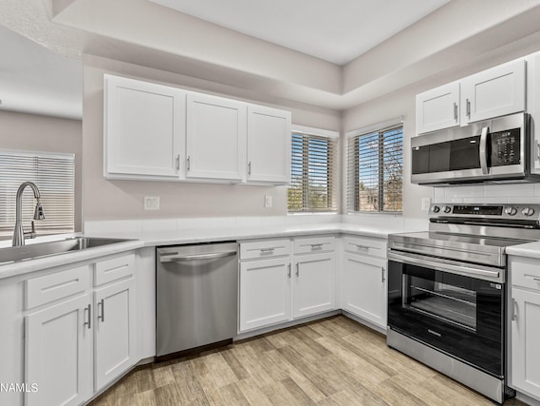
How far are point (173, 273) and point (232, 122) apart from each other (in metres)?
1.45

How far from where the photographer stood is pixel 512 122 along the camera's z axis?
1959mm

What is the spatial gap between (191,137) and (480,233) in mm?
2494

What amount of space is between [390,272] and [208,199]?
5.97 feet

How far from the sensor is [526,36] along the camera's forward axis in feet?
7.12

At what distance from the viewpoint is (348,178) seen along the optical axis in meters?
3.86

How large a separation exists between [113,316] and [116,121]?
4.68 feet

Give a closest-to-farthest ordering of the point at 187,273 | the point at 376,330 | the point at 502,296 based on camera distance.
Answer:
the point at 502,296, the point at 187,273, the point at 376,330

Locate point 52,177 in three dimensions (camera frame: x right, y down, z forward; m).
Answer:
(-3.80, -0.45, 5.09)

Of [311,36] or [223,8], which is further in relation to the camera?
[311,36]

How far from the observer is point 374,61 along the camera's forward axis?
2964 mm

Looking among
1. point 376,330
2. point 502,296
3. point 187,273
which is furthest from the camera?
point 376,330

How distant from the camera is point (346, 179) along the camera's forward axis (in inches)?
152

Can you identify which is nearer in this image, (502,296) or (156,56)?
(502,296)

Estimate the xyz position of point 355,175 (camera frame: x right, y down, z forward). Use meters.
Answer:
(1.10, -0.36, 3.80)

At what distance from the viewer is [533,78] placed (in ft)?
6.27

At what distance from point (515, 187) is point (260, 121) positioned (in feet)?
7.14

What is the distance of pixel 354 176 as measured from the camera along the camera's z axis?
3814mm

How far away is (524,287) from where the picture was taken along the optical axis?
1.68 metres

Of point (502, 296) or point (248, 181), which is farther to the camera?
point (248, 181)

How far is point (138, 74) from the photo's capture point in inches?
104

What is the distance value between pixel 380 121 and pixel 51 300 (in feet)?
11.0

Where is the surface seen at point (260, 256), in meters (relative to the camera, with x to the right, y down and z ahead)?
(-0.08, 0.46, 2.55)
